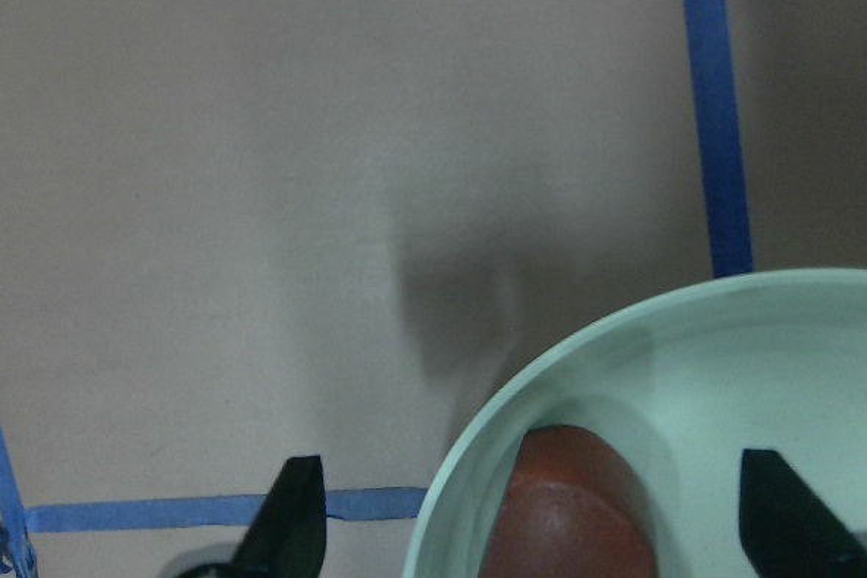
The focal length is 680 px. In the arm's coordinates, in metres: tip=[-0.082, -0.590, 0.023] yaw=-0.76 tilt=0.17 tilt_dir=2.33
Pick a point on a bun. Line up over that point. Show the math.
Bun: pixel (566, 511)
Going straight down, the gripper lands at: (527, 472)
Error right in the picture ≈ 0.009 m
Error up in the picture ≈ -0.004 m
Picture right, in the arm's axes = (cos(yaw), sin(yaw)) = (cos(-0.76), sin(-0.76)) = (0.725, -0.689)
Picture up, in the arm's axes = (-sin(yaw), cos(yaw)) = (0.689, 0.725)
Move = error right × picture right + error up × picture up = 0.009 × (0.725, -0.689) + (-0.004) × (0.689, 0.725) = (0.004, -0.009) m
Goal = tip + move = (-0.082, -0.590) + (0.004, -0.009) = (-0.078, -0.599) m
Length of the move = √(0.004² + (-0.009)²) = 0.010 m
Lined up already (within 0.02 m)? 0.010 < 0.02, so yes
